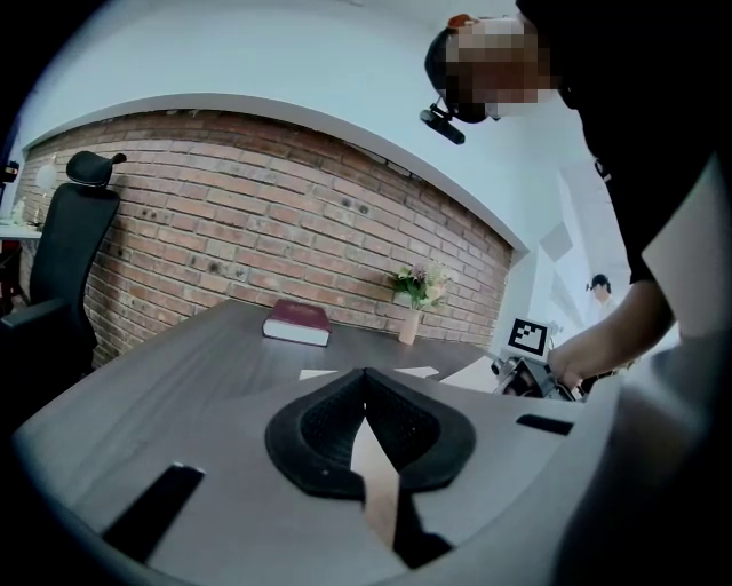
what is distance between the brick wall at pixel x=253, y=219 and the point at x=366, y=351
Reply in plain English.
A string stretched from the brick wall at pixel x=253, y=219 to the point at x=366, y=351 would measure 56.1 cm.
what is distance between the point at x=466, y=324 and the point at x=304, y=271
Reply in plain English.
A string stretched from the point at x=466, y=324 to the point at x=304, y=271 would measure 87.2 cm.
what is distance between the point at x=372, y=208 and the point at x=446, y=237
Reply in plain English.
A string stretched from the point at x=372, y=208 to the point at x=446, y=237 would measure 39.3 cm.
